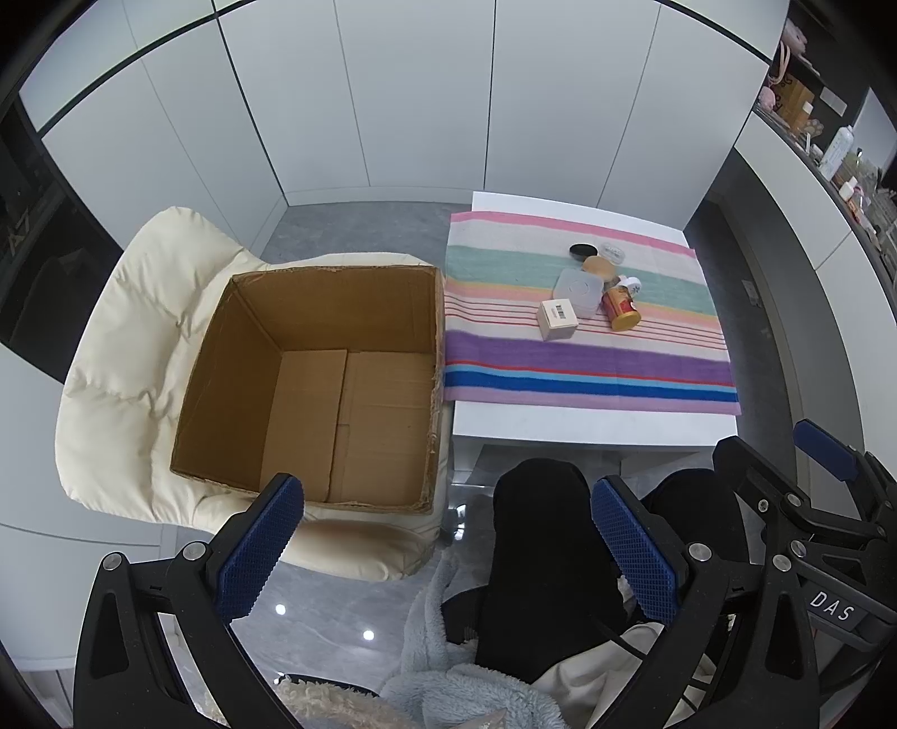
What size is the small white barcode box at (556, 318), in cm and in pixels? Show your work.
True size ≈ 6.3 cm
Endpoints: (555, 299), (559, 338)
Size in the image = sqrt((559 - 555)^2 + (338 - 299)^2) = 39 px
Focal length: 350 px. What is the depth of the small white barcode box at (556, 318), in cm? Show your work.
Distance = focal length * true size / size in the image = 350 * 6.3 / 39 = 56.5 cm
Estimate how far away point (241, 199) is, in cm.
102.1
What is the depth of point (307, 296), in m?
0.446
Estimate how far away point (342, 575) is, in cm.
35.4
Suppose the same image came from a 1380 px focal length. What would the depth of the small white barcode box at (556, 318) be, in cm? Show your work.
Distance = focal length * true size / size in the image = 1380 * 6.3 / 39 = 222.9 cm
